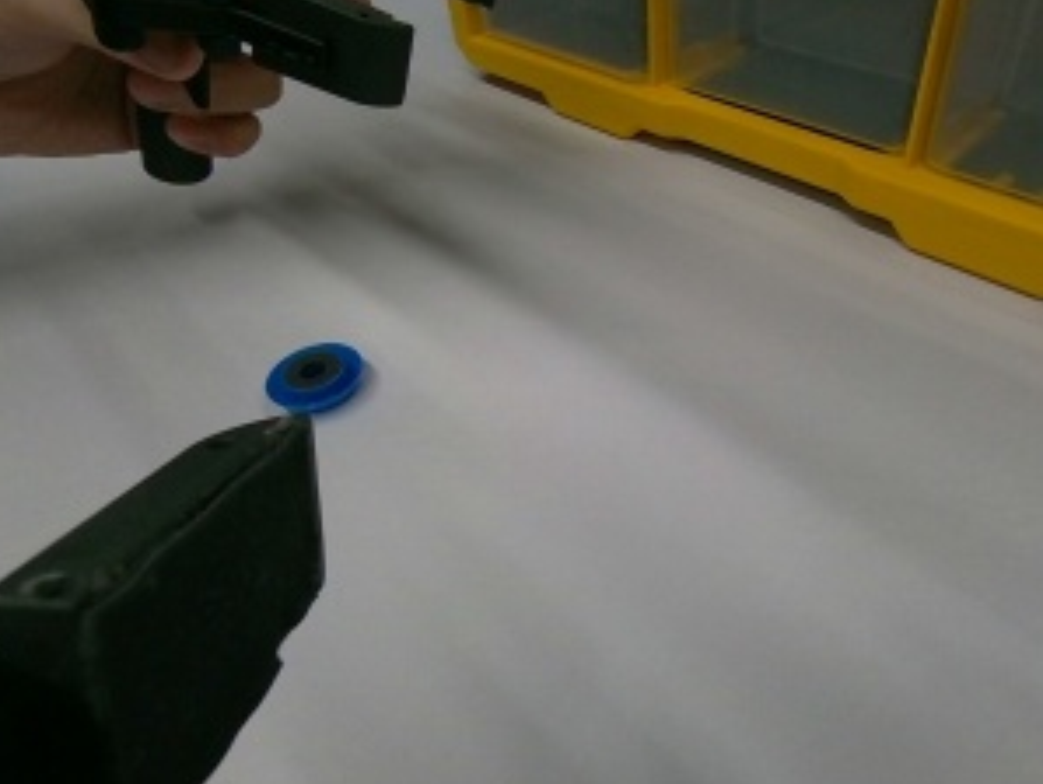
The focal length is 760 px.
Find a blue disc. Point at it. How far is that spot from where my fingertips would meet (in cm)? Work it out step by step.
Where the fingertips would meet: at (671, 439), depth ~ 11.2 cm
Blue disc: at (316, 376), depth ~ 23.2 cm
Ahead = object depth - fingertip depth = 23.2 - 11.2 = 12.0 cm
Right of the fingertips ~ -9.9 cm
Down from the fingertips ~ -1.0 cm
Straight-line distance = sqrt(ahead**2 + right**2 + down**2) = sqrt(12.0**2 + (-9.9)**2 + (-1.0)**2) = 15.6 cm
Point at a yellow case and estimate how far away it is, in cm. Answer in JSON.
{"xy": [1037, 250], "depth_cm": 23.8}
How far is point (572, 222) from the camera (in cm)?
29.8
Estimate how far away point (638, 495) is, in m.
0.199
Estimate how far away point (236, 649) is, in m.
0.071
